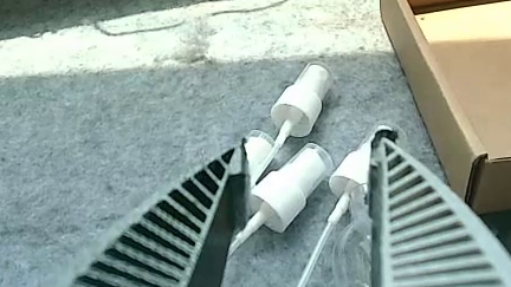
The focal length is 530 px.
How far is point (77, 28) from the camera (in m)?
0.376
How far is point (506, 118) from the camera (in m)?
0.268
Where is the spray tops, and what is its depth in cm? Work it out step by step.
Pixel: (291, 189)
Opposite edges: (264, 215), (322, 148)
Apparent size = √((322 − 264)² + (215 − 148)²) = 89 px
True size ≈ 4.3 cm
Distance from the camera = focal length × true size ÷ apparent size = 530 × 4.3 ÷ 89 = 25.6 cm
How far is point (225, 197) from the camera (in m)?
0.117
